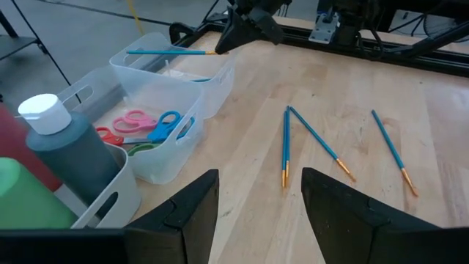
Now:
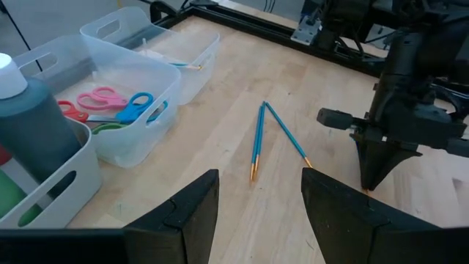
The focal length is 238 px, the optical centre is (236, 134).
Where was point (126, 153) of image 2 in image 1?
[160, 171]
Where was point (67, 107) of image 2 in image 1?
[104, 133]
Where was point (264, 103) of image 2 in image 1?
[288, 107]
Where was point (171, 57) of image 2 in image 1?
[193, 74]
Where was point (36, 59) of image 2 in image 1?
[75, 93]
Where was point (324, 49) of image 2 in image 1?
[344, 45]
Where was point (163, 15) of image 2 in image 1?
[181, 35]
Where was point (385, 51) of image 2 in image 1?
[413, 37]
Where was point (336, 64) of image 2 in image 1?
[360, 58]
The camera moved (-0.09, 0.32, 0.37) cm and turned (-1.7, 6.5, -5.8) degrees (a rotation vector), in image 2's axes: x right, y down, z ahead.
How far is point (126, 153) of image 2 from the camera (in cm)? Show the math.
Same point in image 1: (160, 171)
Lens distortion: small
Without the rotation = (160, 171) rotated by (1.7, -6.5, 5.8) degrees = (126, 156)
Parallax in y = 156 - 153 = 3 px, too small to triangulate
Estimated depth ≈ 28.5 cm
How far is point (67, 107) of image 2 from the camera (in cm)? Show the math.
Same point in image 1: (104, 133)
Lens distortion: small
Without the rotation = (104, 133) rotated by (1.7, -6.5, 5.8) degrees = (67, 110)
Parallax in y = 110 - 107 = 3 px, too small to triangulate
Estimated depth ≈ 35.2 cm
